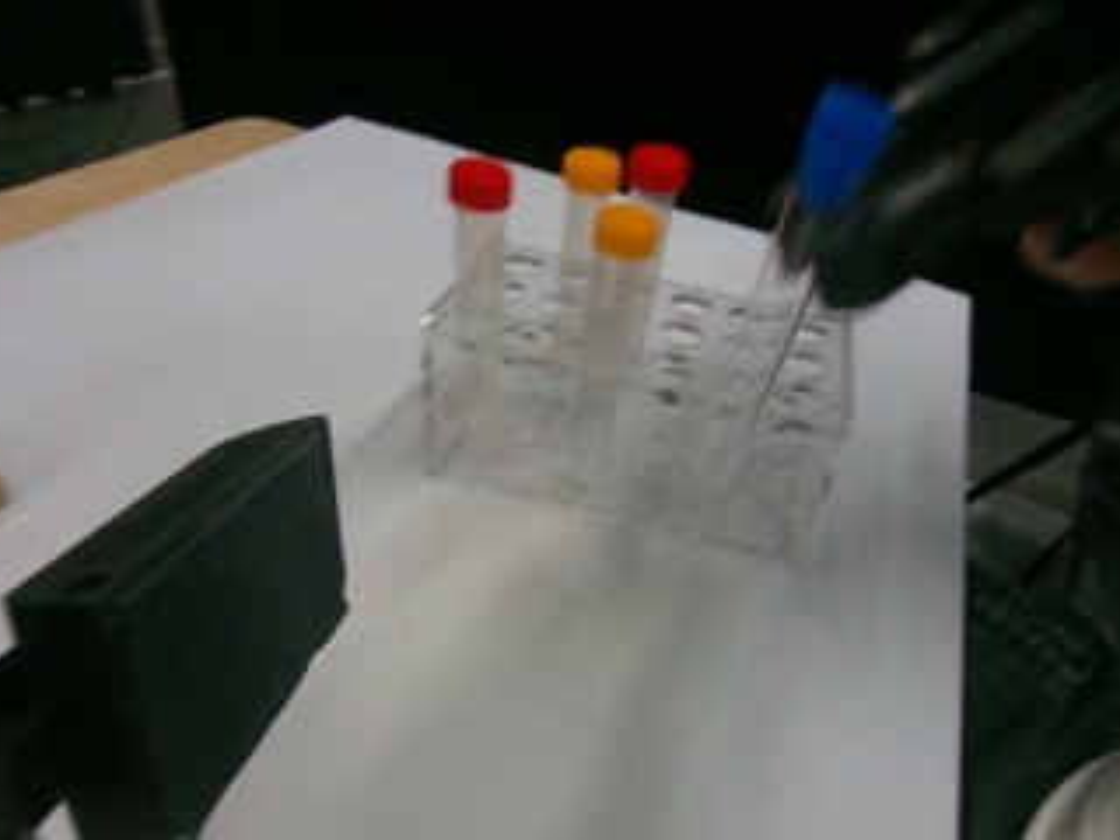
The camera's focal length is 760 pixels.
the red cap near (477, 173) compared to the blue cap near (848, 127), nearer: the blue cap
